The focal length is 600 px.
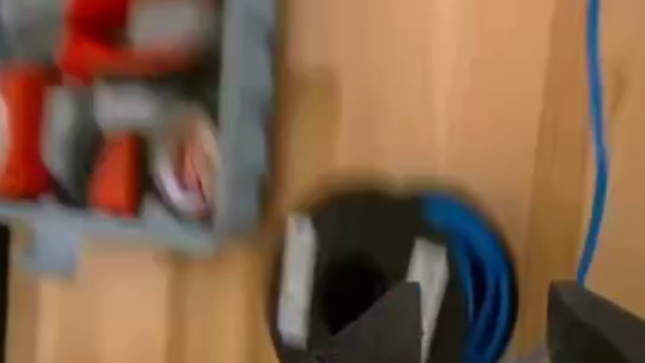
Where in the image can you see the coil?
(453, 294)

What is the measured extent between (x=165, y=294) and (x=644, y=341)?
21.9cm

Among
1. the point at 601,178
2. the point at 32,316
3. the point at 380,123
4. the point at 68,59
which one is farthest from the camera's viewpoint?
the point at 32,316

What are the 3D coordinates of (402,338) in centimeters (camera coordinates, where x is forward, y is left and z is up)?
(8.0, -1.1, -2.2)

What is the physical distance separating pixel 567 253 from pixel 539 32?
2.49 inches

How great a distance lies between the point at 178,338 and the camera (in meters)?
0.255

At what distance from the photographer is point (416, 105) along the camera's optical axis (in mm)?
188

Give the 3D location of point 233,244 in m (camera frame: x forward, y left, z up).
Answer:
(0.234, 0.033, -0.024)

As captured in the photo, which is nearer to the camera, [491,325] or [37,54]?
[491,325]

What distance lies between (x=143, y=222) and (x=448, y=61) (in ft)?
0.435

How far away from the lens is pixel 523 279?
0.162 meters

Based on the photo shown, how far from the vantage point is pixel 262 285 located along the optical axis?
0.741 feet

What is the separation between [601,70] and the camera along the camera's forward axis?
0.495 feet

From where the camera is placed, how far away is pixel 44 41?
29.3 centimetres

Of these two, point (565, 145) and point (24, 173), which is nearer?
point (565, 145)

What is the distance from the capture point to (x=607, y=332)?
0.075 metres

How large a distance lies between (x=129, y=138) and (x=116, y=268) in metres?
0.069

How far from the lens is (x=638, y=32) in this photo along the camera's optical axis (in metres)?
0.146

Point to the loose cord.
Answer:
[594,120]
